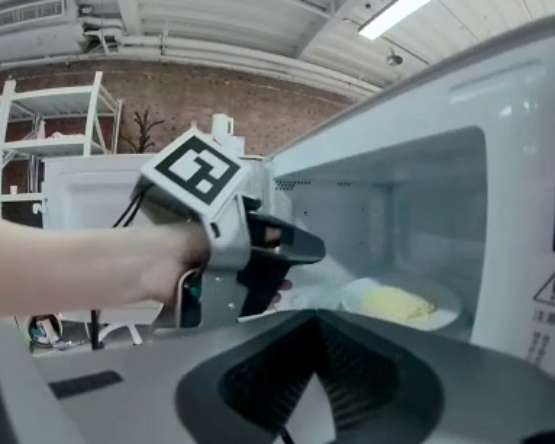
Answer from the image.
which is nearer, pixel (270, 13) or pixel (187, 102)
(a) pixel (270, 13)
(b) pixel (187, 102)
(a)
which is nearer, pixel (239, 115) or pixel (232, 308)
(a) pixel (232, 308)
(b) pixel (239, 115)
(a)
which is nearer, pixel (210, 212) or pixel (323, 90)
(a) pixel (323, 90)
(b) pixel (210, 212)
(b)
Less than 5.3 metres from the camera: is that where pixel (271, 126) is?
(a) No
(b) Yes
(b)
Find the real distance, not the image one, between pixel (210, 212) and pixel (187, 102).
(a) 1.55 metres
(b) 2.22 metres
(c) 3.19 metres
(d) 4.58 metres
(b)
